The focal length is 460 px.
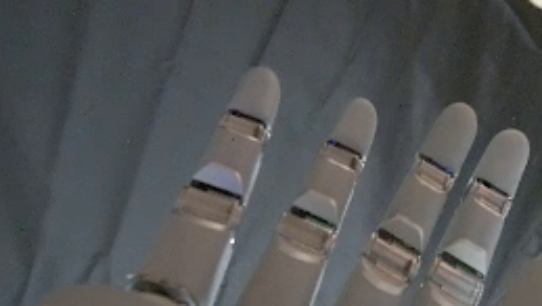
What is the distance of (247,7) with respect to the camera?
59.4 centimetres

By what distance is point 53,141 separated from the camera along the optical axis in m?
0.628

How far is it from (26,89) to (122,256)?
0.240 m

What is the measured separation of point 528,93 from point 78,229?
707 mm

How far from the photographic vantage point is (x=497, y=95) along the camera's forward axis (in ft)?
2.378

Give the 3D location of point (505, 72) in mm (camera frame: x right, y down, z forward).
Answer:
(371, -122, 706)

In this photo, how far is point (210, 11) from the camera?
0.589 m

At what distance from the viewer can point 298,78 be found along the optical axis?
647 millimetres

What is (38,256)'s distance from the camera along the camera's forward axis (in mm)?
701

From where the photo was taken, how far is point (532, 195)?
87.0cm

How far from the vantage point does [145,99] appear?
24.59 inches

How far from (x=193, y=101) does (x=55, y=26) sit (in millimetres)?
148

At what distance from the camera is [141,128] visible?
63.9 centimetres

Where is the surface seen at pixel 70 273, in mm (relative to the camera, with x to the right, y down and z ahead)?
(-270, 162, 722)

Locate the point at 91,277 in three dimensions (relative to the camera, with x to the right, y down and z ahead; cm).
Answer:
(-24.9, 17.1, 73.3)
